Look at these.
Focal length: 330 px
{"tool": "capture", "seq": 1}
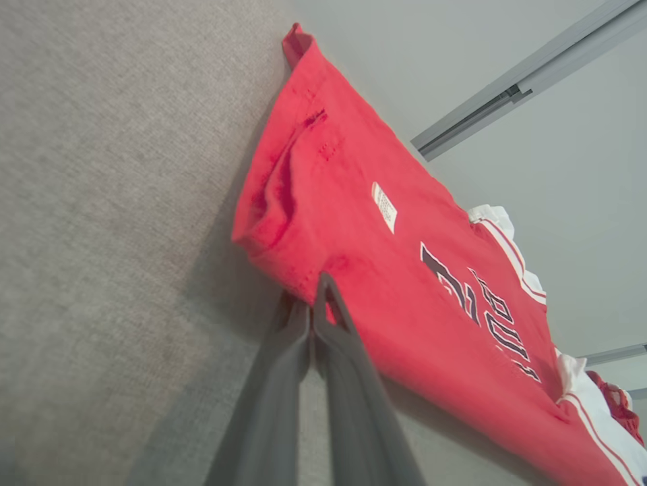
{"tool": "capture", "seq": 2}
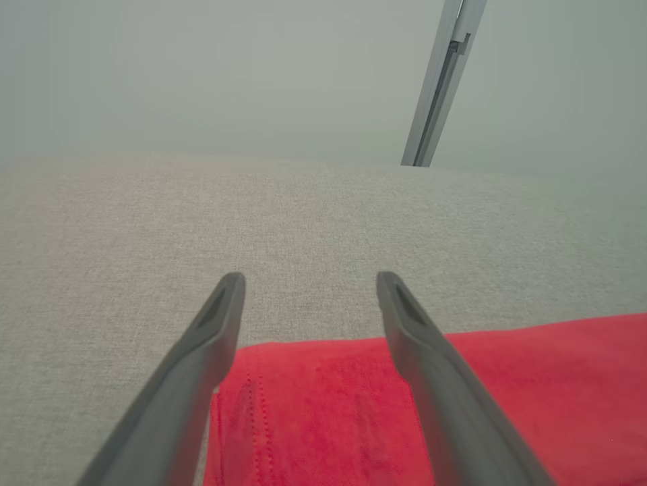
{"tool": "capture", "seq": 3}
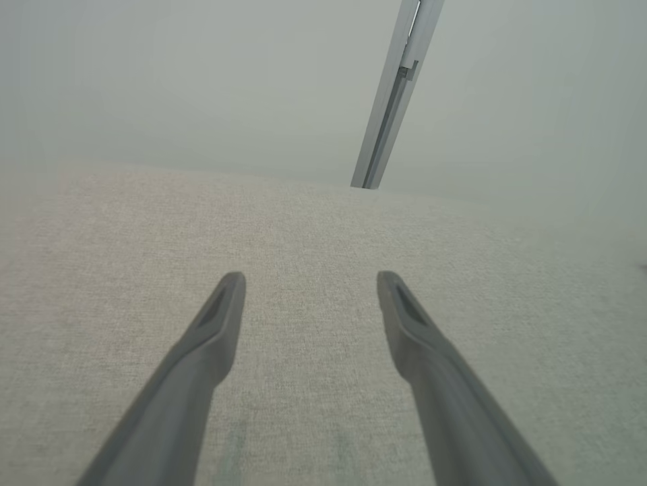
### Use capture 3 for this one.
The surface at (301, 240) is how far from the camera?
around 26.9 centimetres

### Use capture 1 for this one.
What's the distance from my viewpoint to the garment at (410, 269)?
around 18.6 centimetres

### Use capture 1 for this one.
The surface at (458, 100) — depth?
around 62.1 centimetres

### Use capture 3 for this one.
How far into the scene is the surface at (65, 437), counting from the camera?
around 12.4 centimetres

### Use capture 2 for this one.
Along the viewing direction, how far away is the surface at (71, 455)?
around 12.0 centimetres

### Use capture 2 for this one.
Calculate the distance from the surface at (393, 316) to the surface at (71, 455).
around 13.8 centimetres

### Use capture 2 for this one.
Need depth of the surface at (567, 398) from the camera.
around 15.3 centimetres

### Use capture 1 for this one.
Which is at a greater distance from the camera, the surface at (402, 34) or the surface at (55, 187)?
the surface at (402, 34)

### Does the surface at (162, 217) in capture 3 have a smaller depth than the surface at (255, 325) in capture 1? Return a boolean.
false

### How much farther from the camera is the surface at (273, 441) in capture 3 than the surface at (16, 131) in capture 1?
4.9 centimetres

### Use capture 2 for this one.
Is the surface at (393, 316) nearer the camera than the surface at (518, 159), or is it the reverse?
the surface at (393, 316)

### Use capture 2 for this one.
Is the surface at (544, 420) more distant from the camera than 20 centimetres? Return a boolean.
false

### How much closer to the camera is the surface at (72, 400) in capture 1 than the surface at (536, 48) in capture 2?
52.9 centimetres

